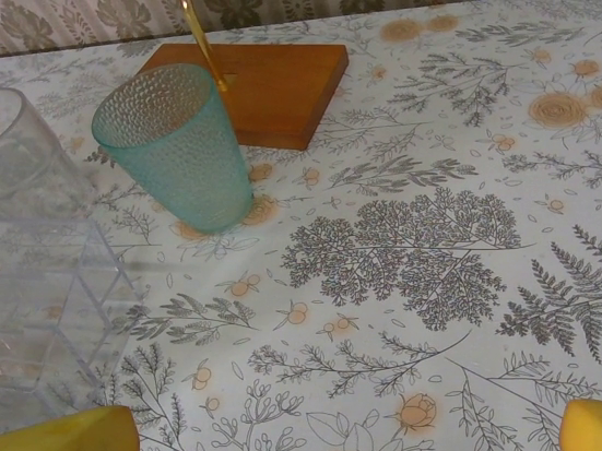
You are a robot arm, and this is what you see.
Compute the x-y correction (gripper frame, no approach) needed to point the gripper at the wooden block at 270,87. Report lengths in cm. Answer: left by 6.4 cm, up by 5.2 cm
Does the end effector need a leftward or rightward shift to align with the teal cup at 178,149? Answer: left
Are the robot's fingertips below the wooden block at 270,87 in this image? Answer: yes
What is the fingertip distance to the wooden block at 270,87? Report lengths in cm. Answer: approx. 34.7 cm
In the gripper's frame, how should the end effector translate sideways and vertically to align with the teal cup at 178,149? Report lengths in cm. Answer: left by 9.3 cm, up by 2.8 cm
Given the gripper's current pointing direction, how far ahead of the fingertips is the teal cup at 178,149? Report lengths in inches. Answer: approx. 6.9 in
